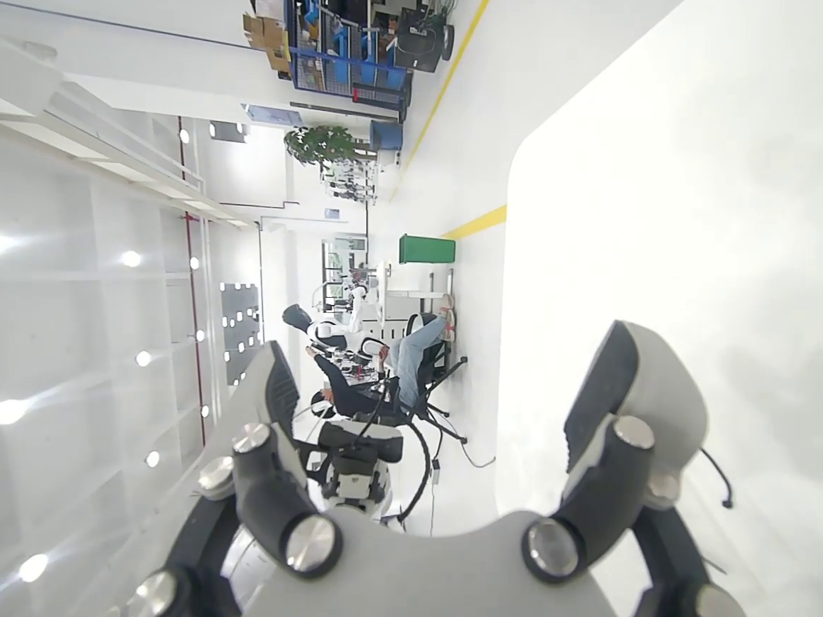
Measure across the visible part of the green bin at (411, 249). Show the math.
Real size: about 47.3 cm
Edges: (399, 249), (455, 249)
Apparent size = 455 - 399 = 56 px
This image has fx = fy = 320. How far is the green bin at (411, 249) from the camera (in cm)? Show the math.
Distance = focal length * real size / apparent size = 320 * 47.3 / 56 = 270.3 cm
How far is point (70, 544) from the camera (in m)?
3.613
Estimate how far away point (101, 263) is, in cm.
426.4
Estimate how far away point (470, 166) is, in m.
2.393
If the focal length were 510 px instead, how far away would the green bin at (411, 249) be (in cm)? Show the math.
Distance = focal length * real size / apparent size = 510 * 47.3 / 56 = 430.8 cm
